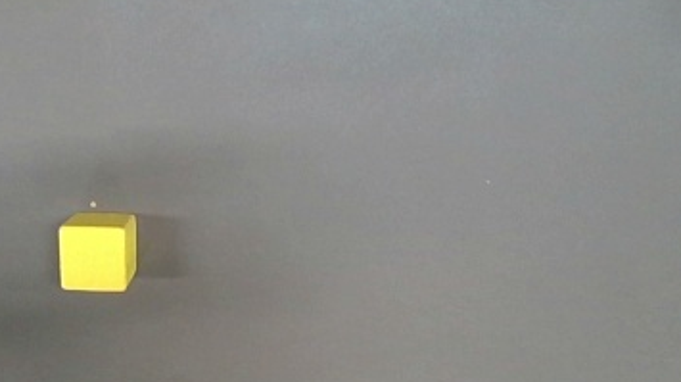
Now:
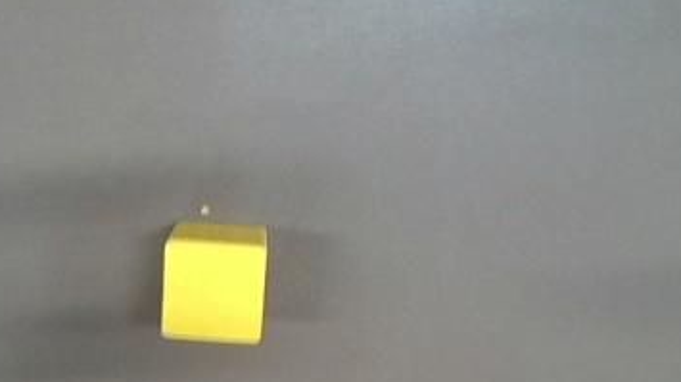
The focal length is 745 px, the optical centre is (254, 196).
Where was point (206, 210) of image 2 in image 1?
[93, 204]
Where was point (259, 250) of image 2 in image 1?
[122, 230]
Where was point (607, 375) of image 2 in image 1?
[379, 307]
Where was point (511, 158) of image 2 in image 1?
[299, 161]
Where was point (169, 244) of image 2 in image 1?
[62, 229]
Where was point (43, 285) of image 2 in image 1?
out of view
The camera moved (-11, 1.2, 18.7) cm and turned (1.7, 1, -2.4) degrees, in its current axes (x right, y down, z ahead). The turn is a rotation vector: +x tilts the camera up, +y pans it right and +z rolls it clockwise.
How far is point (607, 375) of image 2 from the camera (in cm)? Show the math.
Same point in image 1: (379, 307)
Lens distortion: small
Corrected for the turn = (379, 307) rotated by (-1.7, -1, 2.4) degrees = (361, 334)
Disparity in x = 361 - 607 = -246 px
Pixels from centre = 361 - 254 = 107 px
Depth = (focal length * move right - pixels from centre * move ahead) / disparity = (745 * (-11) - 107 * 18.7) / (-246) = (-8195 - 2000.9) / (-246) = -10195.9 / (-246) = 41.4 cm
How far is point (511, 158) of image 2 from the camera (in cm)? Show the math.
Same point in image 1: (299, 161)
Lens distortion: small
Corrected for the turn = (299, 161) rotated by (-1.7, -1, 2.4) degrees = (287, 185)
Disparity in x = 287 - 511 = -224 px
Pixels from centre = 287 - 254 = 33 px
Depth = (focal length * move right - pixels from centre * move ahead) / disparity = (745 * (-11) - 33 * 18.7) / (-224) = (-8195 - 617.1) / (-224) = -8812.1 / (-224) = 39.3 cm
